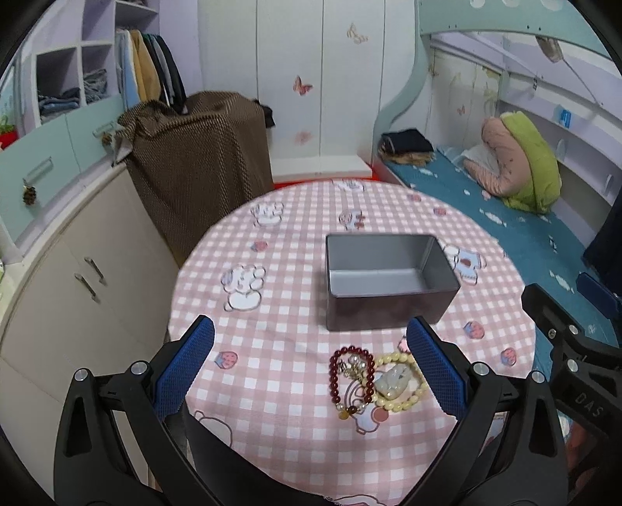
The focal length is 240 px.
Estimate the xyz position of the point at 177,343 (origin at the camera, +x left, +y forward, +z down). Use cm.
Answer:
(5.4, 8.0, 3.8)

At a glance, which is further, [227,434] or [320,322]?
[320,322]

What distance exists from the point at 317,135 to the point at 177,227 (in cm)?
105.6

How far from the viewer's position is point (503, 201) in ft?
3.50

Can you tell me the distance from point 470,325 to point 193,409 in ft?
1.12

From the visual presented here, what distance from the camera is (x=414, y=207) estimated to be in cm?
45.8

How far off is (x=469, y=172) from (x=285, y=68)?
1.36m

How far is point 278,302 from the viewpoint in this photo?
29.4 cm

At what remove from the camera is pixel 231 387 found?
20.8 cm

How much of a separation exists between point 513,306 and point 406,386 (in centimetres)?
22.3

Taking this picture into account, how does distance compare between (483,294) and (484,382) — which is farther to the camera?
(483,294)

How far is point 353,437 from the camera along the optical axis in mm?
169

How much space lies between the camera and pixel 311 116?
1370 mm

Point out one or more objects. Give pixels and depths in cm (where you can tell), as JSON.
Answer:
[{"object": "desk", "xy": [272, 273], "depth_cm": 33.2}, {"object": "yellow bracelet", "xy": [396, 406]}, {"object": "grey tin", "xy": [388, 288]}, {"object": "red bracelet", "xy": [339, 374]}]

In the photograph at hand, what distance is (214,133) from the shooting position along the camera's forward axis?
0.69m

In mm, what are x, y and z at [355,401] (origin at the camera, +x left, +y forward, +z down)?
(-44, 199, 148)

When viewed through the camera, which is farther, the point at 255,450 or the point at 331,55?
the point at 331,55

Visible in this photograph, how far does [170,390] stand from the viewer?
0.203 feet
